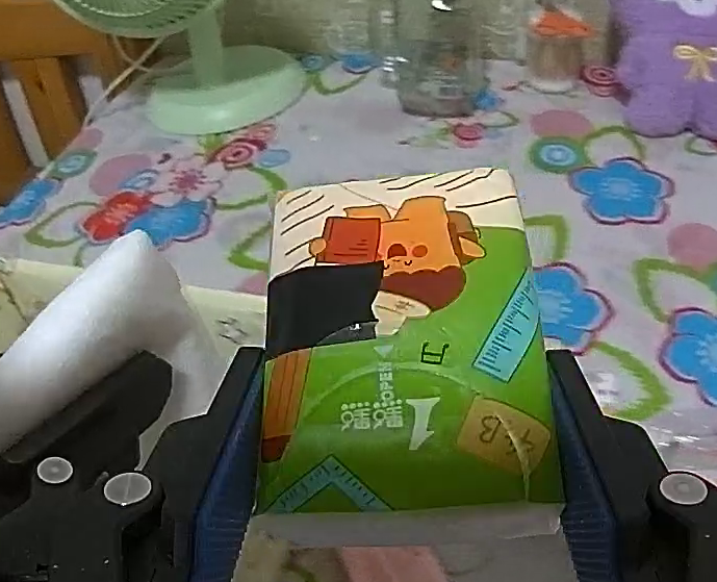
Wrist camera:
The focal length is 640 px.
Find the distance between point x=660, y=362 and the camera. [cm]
34.8 centimetres.
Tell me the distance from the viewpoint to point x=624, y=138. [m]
0.519 metres.
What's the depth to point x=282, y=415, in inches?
4.2 inches.
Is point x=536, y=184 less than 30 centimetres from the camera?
No.
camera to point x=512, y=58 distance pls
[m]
0.651 metres.
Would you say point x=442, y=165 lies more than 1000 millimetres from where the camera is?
No.
